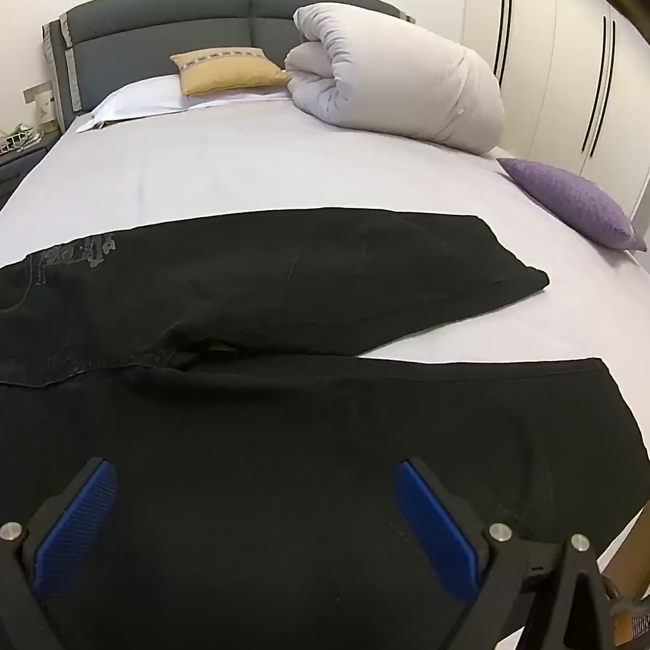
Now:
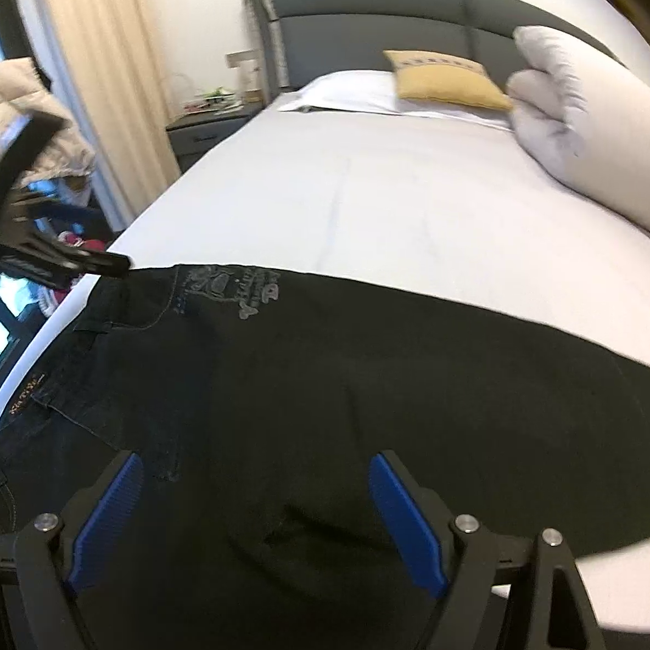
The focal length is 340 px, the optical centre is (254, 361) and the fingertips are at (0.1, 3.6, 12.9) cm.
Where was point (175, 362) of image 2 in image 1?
[51, 312]
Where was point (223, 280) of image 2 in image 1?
[69, 250]
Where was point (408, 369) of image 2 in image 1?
[229, 256]
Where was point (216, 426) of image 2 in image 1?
[99, 335]
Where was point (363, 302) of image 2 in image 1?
[182, 232]
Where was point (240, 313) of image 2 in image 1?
[91, 265]
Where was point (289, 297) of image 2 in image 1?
[124, 244]
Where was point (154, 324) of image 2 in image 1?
[23, 299]
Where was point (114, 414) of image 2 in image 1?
[14, 366]
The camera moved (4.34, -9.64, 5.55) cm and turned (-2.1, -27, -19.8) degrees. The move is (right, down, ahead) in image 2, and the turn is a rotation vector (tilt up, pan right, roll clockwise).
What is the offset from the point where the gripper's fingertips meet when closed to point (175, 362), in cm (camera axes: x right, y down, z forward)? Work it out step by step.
In image 1: (51, 312)
Lens distortion: too large to triangulate
Estimated depth ≈ 27.0 cm
Right of the camera = (x − centre x) × depth / focal length = (175 − 254) × 27.0 / 340 = -6.3 cm
Down from the camera = (y − centre y) × depth / focal length = (362 − 361) × 27.0 / 340 = 0.1 cm
From the fingertips = (right, down, depth) − fingertips = (-6.3, 0.1, 27.0) − (0.1, 3.6, 12.9) = (-6.4, -3.5, 14.1) cm
Between the fingers? no
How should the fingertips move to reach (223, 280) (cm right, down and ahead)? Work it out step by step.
In image 1: (69, 250)
Lens distortion: too large to triangulate
Estimated depth ≈ 31.7 cm
Right of the camera ≈ -3.0 cm
Down from the camera ≈ -7.8 cm
From the fingertips = (right, down, depth) − fingertips = (-3.0, -7.8, 31.7) − (0.1, 3.6, 12.9) = (-3.1, -11.4, 18.8) cm
Between the fingers? no
